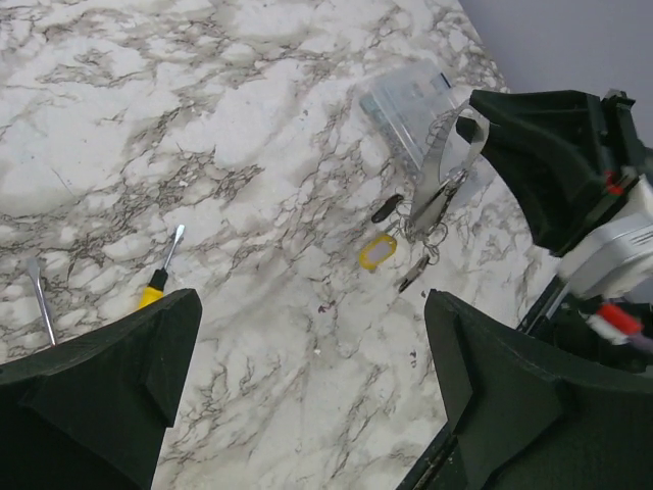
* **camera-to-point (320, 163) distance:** 493 millimeters
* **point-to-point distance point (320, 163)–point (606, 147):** 311 millimeters
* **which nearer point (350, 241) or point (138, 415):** point (138, 415)
